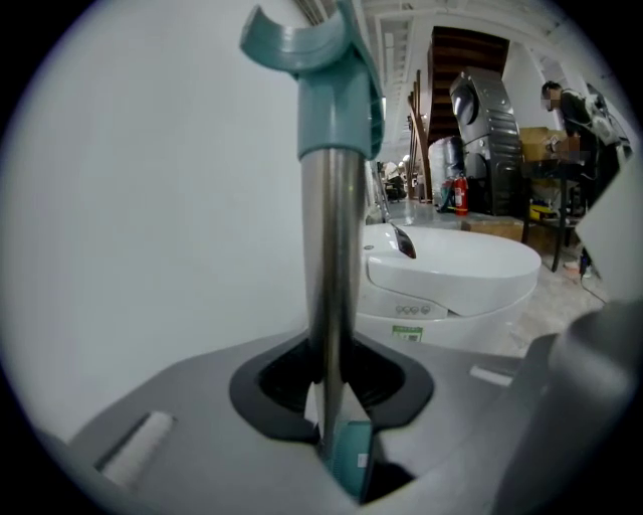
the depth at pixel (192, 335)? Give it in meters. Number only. 0.107
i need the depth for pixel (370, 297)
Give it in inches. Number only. 11.7
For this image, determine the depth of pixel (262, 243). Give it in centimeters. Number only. 21.0
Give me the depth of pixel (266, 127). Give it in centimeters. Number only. 20.8
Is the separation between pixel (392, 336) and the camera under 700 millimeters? yes
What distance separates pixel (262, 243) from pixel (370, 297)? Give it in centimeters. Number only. 22.7
